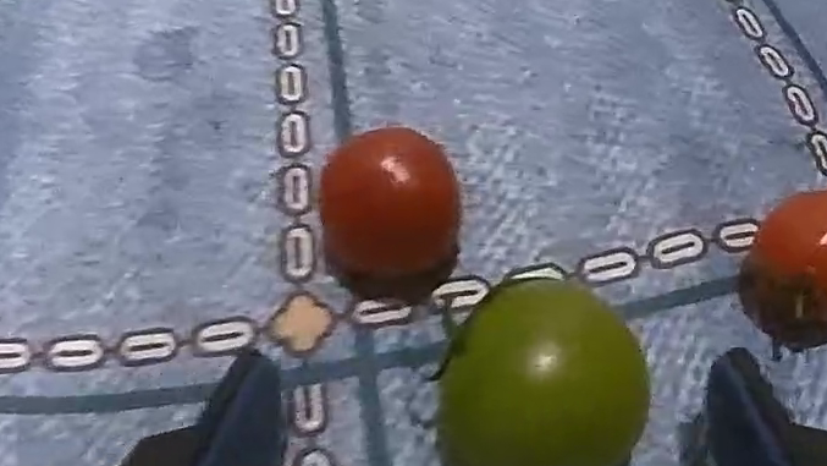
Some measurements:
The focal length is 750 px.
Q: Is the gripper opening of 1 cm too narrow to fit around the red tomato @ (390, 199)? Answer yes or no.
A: yes
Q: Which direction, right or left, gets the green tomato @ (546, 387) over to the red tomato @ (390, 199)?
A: left
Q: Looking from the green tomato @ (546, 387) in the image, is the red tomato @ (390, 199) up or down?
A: up
